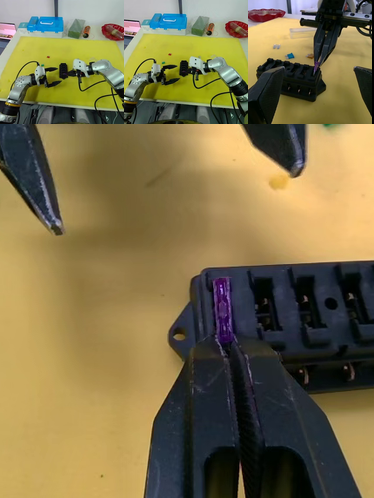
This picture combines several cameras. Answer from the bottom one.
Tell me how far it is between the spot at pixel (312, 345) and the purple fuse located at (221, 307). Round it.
~3 cm
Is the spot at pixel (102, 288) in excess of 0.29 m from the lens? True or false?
false
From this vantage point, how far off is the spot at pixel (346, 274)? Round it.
~12 cm
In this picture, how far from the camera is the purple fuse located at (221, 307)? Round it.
~12 cm
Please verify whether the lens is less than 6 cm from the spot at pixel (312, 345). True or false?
false
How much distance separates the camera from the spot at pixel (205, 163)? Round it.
~18 cm
